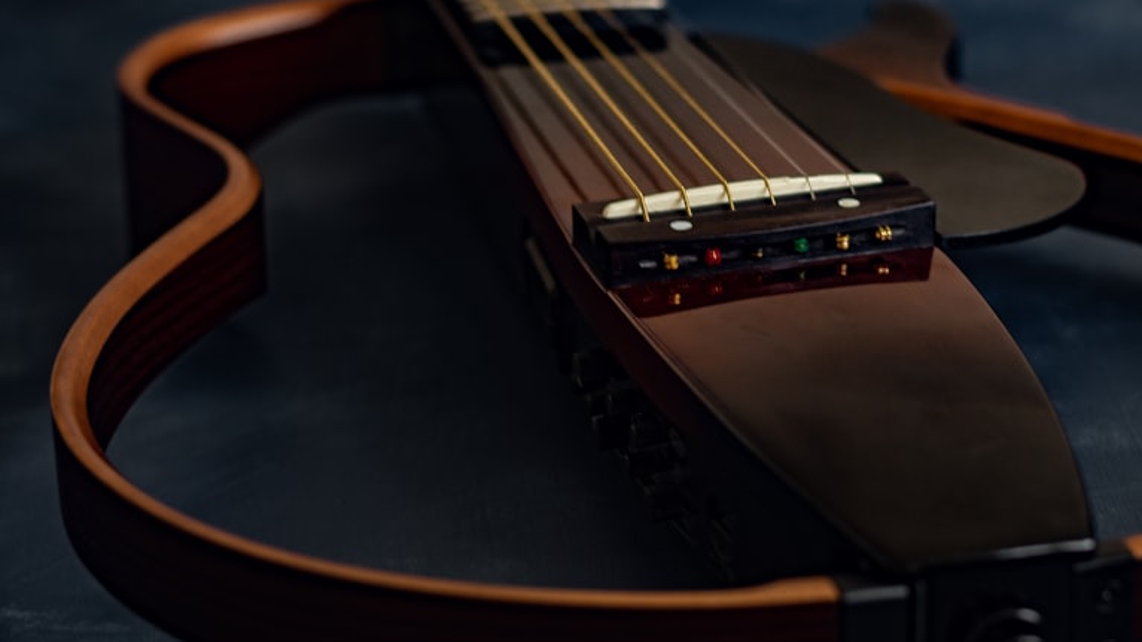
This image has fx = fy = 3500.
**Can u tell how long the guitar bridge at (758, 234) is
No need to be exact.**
It measures roughly 10 cm.

